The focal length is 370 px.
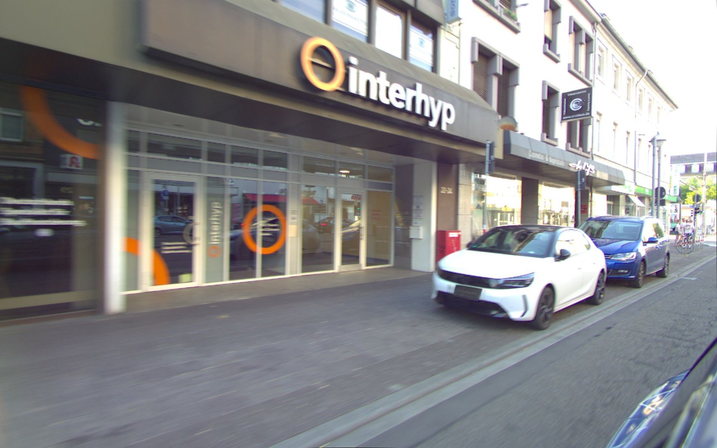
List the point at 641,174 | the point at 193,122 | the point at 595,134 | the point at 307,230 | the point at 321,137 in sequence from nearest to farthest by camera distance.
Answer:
the point at 193,122 < the point at 321,137 < the point at 307,230 < the point at 595,134 < the point at 641,174

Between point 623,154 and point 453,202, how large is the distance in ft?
56.8

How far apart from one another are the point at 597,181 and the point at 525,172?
20.8ft

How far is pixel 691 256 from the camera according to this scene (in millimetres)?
16473

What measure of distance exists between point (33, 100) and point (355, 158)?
6.91m

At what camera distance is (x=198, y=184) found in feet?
24.7

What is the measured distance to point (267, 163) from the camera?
9.80m

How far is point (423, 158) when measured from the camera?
413 inches

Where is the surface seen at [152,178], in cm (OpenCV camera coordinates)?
(-375, -74, 692)

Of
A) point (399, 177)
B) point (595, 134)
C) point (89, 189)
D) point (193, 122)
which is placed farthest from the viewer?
point (595, 134)

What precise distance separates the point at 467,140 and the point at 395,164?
309 cm

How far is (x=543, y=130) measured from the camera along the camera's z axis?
14.6 metres

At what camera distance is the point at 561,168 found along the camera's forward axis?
514 inches

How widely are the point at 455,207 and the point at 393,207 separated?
6.04 ft

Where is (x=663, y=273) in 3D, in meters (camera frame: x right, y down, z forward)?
(8.94, 1.49, 10.72)

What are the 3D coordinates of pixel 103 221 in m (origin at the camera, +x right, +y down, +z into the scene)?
(-3.54, 0.03, 5.24)

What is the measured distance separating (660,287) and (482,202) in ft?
17.4

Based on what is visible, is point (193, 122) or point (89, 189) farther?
point (193, 122)

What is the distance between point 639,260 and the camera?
859cm

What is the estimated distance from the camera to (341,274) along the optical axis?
9.47 metres

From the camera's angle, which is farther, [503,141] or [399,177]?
[399,177]

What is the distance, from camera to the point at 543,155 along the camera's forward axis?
441 inches

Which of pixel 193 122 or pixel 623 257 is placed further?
pixel 623 257
